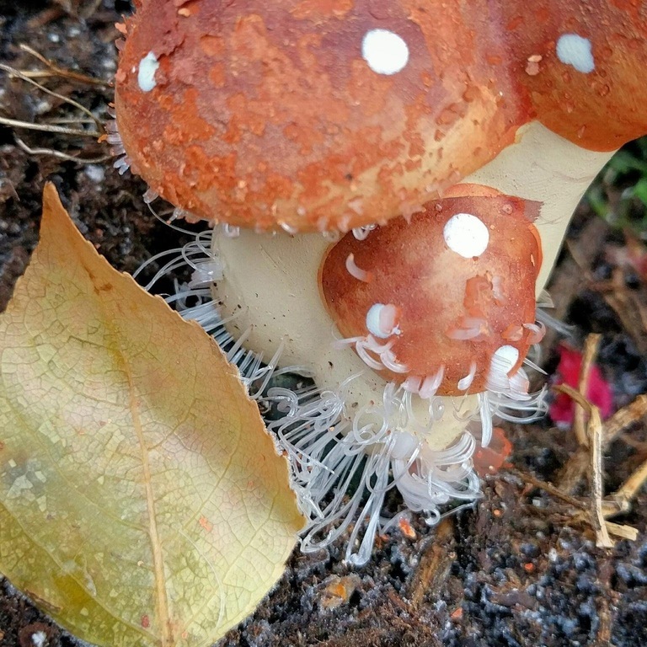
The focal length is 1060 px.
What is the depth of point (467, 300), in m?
0.144
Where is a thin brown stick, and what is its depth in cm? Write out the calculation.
Pixel: (592, 463)
Edge pixels: (577, 391), (606, 546)
Size in pixels = sqrt((606 - 577)^2 + (546 - 391)^2) = 158 px
True size: about 2.6 cm
Distance from the camera = focal length * true size / size in pixels = 1060 * 2.6 / 158 = 17.4 cm
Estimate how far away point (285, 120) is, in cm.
12.7
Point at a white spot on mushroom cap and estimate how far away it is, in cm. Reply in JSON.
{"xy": [384, 51], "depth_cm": 12.7}
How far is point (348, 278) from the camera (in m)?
0.151
